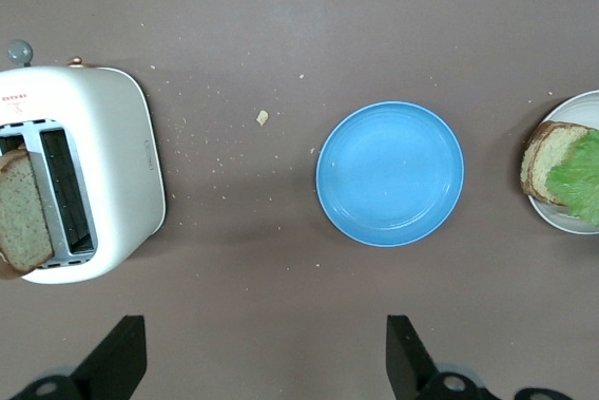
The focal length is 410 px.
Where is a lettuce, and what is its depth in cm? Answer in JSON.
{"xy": [588, 183], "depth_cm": 50.4}
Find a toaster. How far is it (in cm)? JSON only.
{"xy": [80, 119], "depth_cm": 39.3}
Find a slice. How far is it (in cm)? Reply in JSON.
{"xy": [2, 212], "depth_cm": 35.3}
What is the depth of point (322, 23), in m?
0.529
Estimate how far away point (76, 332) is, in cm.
61.0
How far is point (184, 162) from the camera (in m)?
0.562
